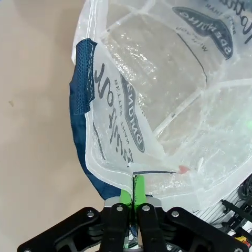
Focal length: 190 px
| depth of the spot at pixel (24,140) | 34.2 cm |
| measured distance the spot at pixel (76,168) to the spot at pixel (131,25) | 31.2 cm |
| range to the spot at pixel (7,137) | 33.2 cm |
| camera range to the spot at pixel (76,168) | 38.0 cm |
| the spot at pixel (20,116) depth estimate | 33.3 cm |
